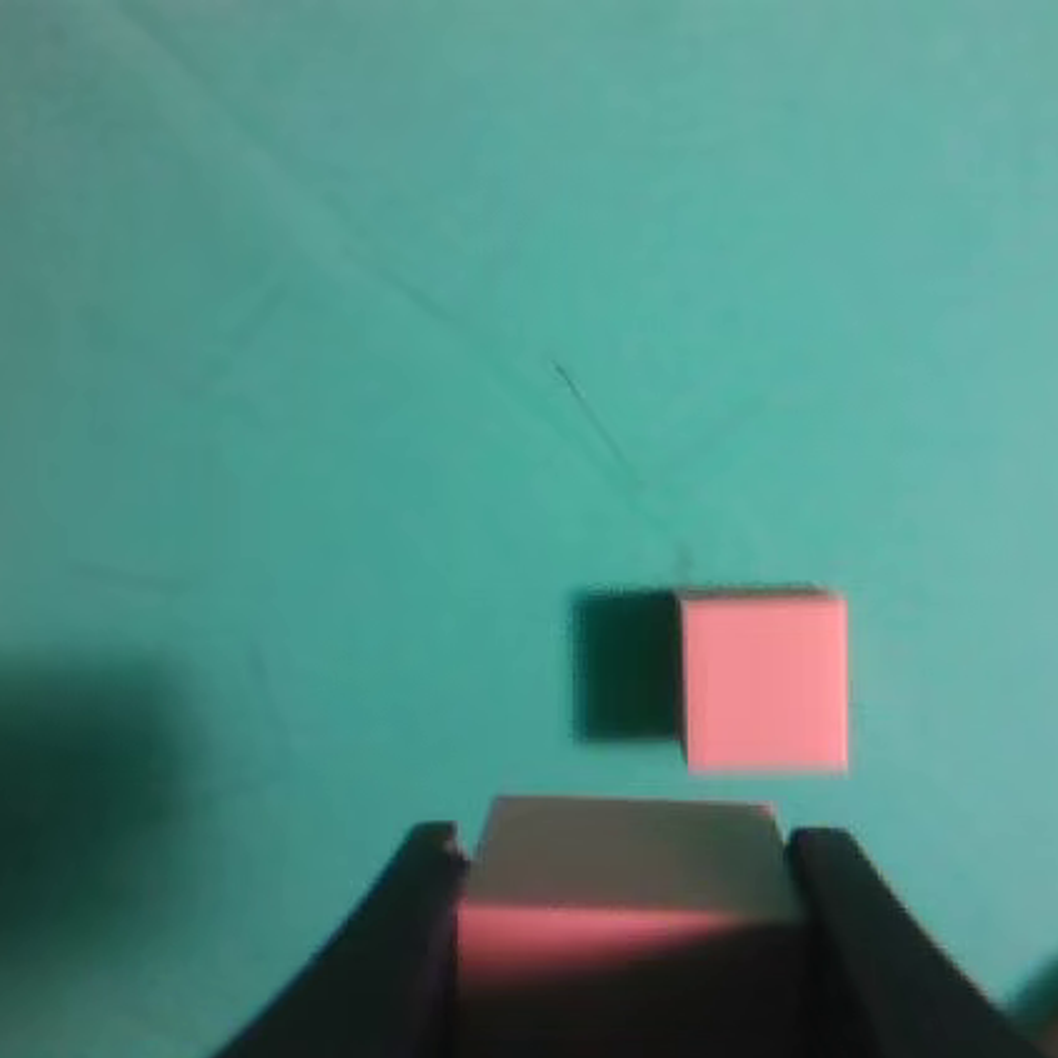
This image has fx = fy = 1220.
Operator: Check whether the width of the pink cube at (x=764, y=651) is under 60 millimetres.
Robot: yes
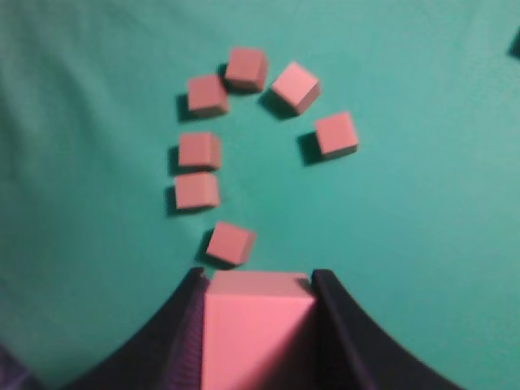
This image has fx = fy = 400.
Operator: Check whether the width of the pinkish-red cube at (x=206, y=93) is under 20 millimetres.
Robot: no
